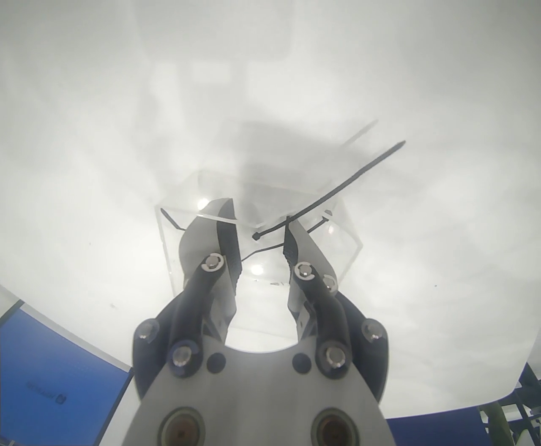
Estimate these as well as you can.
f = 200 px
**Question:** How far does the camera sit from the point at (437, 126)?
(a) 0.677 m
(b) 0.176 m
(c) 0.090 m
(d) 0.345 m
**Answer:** (c) 0.090 m

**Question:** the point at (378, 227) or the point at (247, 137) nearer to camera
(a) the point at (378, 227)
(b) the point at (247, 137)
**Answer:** (b) the point at (247, 137)

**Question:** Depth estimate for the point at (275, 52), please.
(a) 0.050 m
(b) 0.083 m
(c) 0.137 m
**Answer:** (b) 0.083 m

